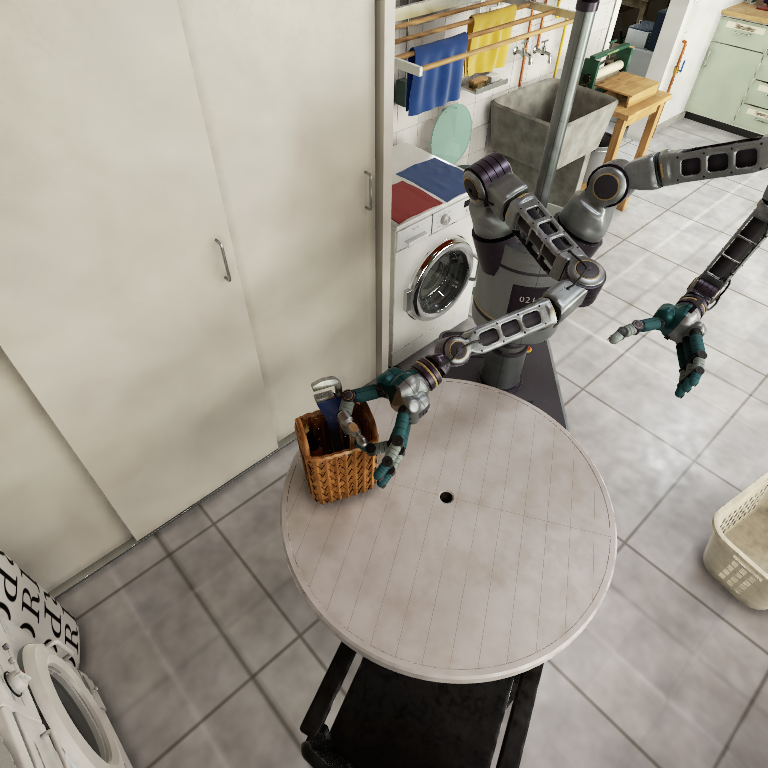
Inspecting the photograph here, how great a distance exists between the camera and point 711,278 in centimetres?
165.9

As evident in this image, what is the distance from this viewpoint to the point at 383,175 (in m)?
1.989

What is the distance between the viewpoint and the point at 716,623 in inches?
79.28

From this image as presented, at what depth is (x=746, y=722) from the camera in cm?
179.9

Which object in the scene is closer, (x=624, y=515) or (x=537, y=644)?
(x=537, y=644)

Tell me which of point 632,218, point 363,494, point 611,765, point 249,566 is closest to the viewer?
point 363,494

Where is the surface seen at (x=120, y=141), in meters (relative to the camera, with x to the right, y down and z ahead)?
(-0.641, -0.590, 1.324)

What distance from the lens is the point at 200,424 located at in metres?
2.069

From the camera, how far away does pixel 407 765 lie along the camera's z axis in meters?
1.381

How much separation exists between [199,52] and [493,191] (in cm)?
88.4

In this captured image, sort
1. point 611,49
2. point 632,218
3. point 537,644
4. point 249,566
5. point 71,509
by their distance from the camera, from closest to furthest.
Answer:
point 537,644 < point 71,509 < point 249,566 < point 611,49 < point 632,218

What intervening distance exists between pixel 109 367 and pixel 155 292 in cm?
27.3

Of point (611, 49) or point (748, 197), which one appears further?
point (748, 197)

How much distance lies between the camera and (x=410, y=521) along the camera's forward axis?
1.479 meters

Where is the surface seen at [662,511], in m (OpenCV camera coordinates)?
(1.190, 0.545, 2.326)

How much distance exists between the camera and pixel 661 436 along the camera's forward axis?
259.8cm

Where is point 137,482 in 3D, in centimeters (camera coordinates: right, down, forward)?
(-91.0, 36.4, 201.1)

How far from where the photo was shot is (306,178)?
71.10 inches

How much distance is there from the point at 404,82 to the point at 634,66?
3.256 meters

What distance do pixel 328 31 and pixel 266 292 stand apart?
83.5cm

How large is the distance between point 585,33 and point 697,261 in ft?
8.541

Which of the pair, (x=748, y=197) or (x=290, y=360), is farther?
(x=748, y=197)

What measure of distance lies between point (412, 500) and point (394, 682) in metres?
0.504
